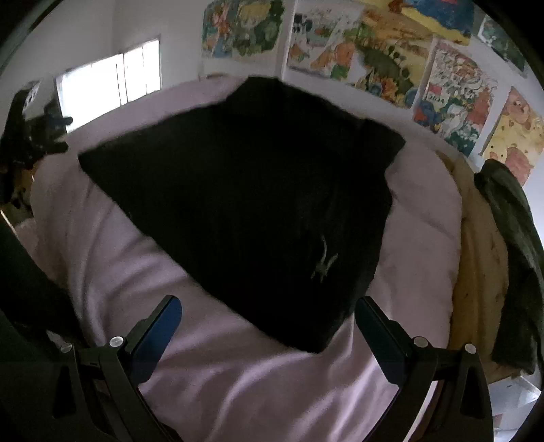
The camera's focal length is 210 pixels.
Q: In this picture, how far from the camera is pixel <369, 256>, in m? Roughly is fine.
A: about 0.22 metres
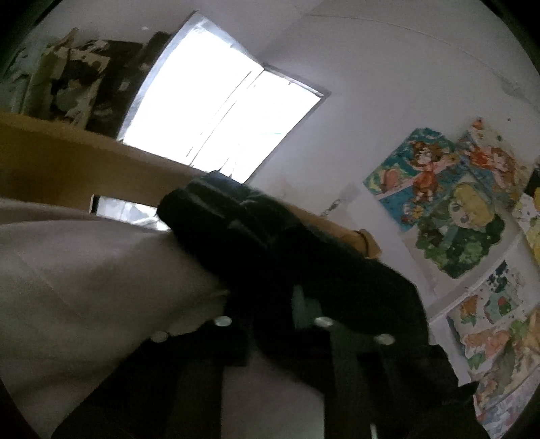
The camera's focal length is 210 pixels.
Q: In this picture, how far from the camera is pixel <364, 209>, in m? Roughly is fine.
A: about 0.73 metres
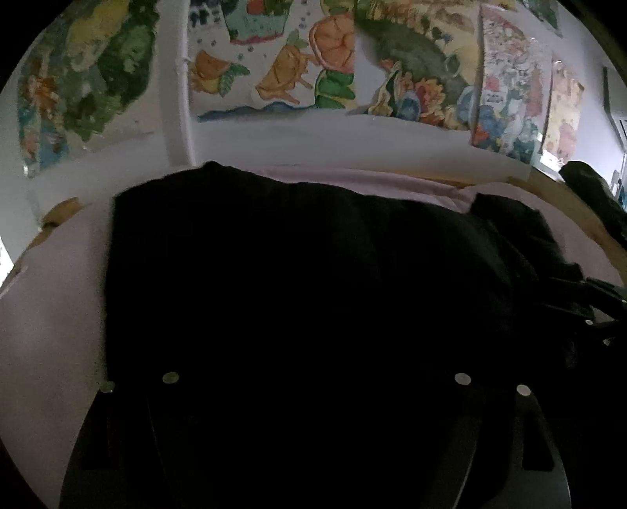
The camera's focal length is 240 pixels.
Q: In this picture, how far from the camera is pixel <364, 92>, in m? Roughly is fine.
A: about 0.32 metres
